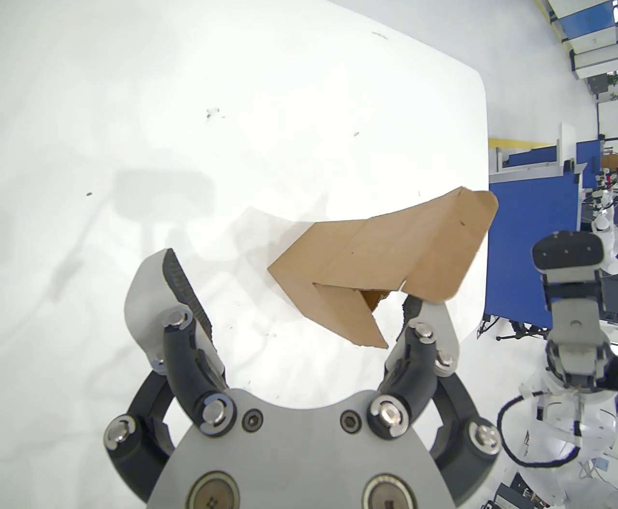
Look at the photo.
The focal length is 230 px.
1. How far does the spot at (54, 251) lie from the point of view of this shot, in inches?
5.8 inches.
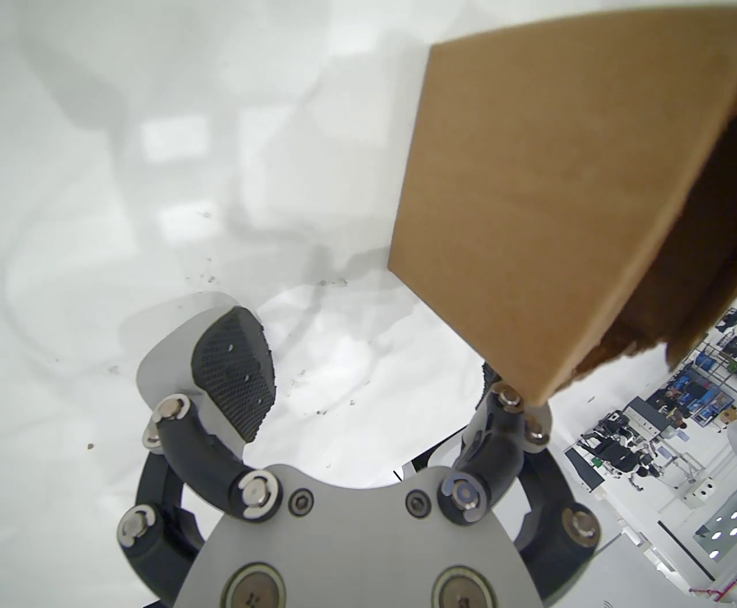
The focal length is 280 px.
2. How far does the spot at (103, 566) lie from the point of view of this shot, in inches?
6.9 inches.
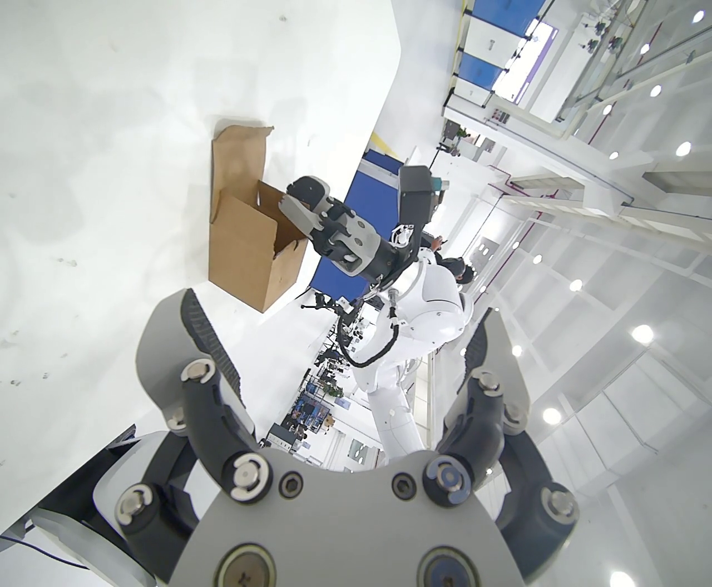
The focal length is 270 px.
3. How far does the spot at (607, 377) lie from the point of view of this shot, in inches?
163.2 inches.
